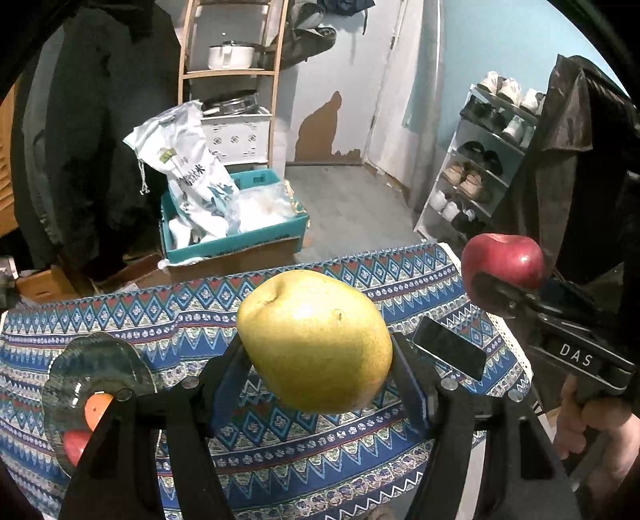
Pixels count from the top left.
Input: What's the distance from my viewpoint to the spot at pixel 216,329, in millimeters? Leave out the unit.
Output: 326
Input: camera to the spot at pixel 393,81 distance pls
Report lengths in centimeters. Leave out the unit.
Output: 130.3
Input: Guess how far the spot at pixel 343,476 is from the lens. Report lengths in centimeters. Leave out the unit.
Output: 22.0
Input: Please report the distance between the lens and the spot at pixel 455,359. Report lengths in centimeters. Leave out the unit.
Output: 36.4
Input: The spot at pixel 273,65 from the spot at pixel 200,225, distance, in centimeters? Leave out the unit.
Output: 55.2
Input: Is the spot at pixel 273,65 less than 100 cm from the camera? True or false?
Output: True
